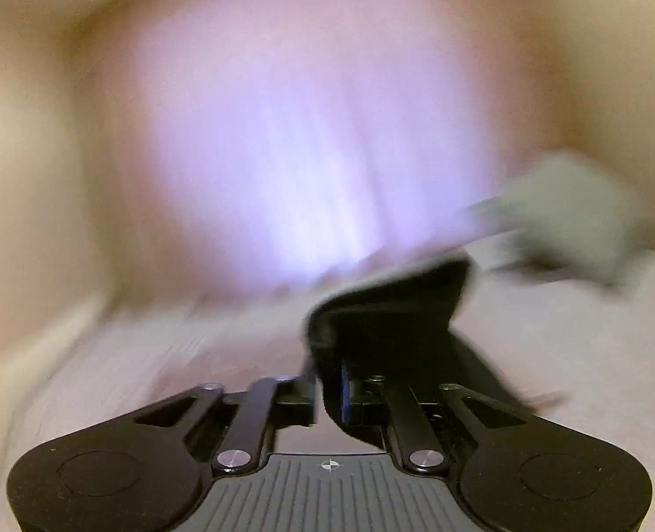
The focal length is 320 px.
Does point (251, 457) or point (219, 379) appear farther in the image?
point (219, 379)

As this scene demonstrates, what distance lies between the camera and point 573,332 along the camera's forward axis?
41.0 cm

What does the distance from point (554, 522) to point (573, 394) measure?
16.29 inches

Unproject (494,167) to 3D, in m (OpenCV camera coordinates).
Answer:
(0.465, -0.281, 0.821)

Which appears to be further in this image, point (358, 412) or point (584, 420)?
point (584, 420)

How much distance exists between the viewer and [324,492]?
0.157 feet

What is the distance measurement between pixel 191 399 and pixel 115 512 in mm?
45

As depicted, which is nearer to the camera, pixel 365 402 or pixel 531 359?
pixel 365 402

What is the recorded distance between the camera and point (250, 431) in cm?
6.6

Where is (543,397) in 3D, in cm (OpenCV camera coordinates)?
(27.7, 16.2, 33.5)

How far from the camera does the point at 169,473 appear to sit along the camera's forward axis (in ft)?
0.16

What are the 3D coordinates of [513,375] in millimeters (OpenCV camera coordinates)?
(257, 146, 389)

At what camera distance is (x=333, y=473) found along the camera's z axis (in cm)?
5.3

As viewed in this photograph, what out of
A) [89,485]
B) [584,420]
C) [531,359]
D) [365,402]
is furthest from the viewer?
[531,359]

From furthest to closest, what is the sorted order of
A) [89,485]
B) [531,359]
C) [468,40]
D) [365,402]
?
[468,40] → [531,359] → [365,402] → [89,485]

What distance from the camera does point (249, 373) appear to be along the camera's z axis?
0.47 metres

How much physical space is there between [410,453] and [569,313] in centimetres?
55.8

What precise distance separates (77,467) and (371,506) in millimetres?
57

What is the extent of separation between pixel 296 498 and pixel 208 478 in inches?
0.71

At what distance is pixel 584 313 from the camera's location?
0.43 meters

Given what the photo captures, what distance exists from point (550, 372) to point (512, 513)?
442 mm

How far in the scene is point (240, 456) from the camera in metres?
0.06

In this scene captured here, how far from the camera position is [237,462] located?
0.05 metres
